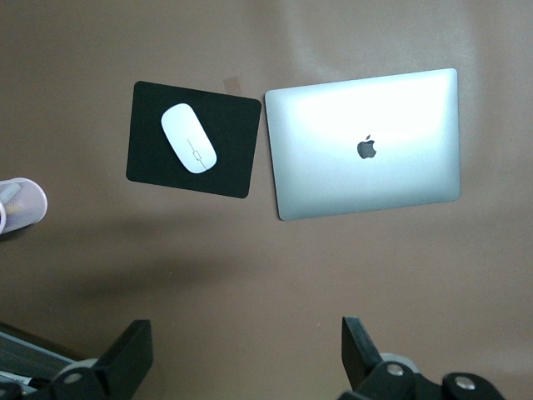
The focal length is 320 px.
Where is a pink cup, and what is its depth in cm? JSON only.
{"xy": [18, 207], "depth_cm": 51.4}
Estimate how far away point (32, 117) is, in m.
0.525
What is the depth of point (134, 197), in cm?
54.5
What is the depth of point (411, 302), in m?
0.572
